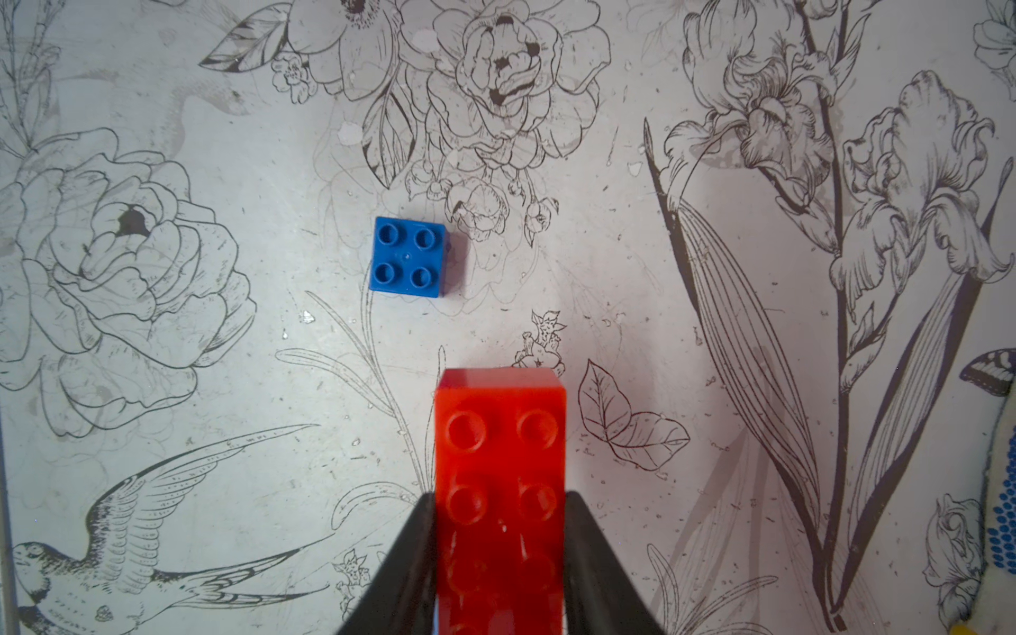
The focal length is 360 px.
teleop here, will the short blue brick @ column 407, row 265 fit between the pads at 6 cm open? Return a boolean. true
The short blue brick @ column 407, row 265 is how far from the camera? 16.1 cm
